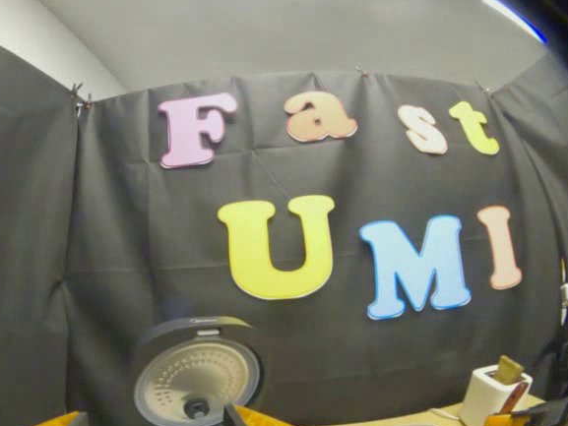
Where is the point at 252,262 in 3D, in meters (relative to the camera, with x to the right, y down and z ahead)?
(-0.089, 0.160, 0.894)

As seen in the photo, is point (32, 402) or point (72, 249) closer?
point (32, 402)

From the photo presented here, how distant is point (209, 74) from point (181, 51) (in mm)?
415

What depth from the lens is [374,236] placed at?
96.2 centimetres

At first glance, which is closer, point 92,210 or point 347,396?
point 347,396

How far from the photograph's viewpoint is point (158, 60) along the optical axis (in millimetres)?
2502

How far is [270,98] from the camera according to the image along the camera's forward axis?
116.1 cm

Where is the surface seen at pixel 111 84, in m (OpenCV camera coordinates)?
(-1.518, -1.521, 2.528)

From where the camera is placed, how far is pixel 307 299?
0.89 m

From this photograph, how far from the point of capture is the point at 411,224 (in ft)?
3.22

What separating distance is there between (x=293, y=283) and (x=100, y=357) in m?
0.66

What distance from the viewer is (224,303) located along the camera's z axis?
2.799ft

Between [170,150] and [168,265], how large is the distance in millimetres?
475

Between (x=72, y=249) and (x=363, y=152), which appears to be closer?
(x=72, y=249)

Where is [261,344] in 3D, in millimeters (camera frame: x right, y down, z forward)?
(-23, 230, 453)

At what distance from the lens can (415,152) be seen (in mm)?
1089

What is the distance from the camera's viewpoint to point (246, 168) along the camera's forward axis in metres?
1.03

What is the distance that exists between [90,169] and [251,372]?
99.6 centimetres

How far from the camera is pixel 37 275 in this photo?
2.303 feet

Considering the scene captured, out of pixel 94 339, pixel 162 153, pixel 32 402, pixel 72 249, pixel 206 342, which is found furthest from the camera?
pixel 162 153

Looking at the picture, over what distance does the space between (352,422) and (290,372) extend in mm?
287

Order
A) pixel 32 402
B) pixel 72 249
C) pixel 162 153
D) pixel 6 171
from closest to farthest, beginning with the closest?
pixel 32 402
pixel 6 171
pixel 72 249
pixel 162 153

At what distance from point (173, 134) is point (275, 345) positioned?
2.911 ft
